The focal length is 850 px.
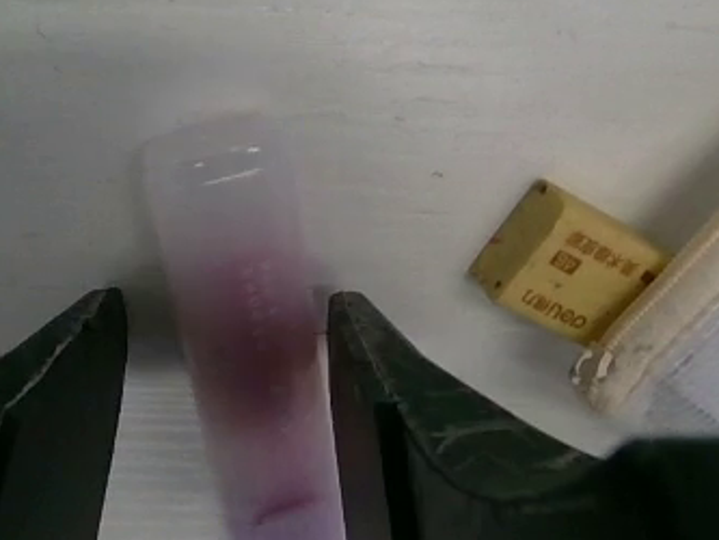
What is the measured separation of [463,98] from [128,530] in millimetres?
111

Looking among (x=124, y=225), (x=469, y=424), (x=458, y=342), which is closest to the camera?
(x=469, y=424)

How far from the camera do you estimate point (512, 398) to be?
0.181 m

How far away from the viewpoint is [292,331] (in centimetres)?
15.5

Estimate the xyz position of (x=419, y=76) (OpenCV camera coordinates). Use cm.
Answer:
(1.0, -3.1, 13.8)

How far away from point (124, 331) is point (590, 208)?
84 mm

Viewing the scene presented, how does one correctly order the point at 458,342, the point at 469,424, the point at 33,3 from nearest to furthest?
the point at 469,424, the point at 33,3, the point at 458,342

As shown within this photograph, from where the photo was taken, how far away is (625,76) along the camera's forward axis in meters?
0.147

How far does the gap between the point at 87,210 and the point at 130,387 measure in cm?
3.8

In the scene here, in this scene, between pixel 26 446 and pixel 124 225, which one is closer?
pixel 26 446

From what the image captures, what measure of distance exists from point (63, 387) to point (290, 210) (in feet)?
0.168

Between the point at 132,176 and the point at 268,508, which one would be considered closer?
the point at 132,176

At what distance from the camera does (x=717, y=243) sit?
0.150 metres

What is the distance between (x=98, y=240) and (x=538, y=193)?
0.077m

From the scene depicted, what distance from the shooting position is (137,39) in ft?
0.403

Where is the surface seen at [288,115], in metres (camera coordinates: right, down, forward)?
(-0.012, -0.025, 0.135)

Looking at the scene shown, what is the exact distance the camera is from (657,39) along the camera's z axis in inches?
5.70

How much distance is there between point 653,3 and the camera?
14.1cm

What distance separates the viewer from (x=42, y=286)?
14.1 cm

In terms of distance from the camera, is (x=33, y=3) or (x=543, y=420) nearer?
(x=33, y=3)

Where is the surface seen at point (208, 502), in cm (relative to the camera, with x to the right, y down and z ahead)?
(-3.2, 4.8, 17.7)

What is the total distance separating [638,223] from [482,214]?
0.031m

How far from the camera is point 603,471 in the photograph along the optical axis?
0.042 m
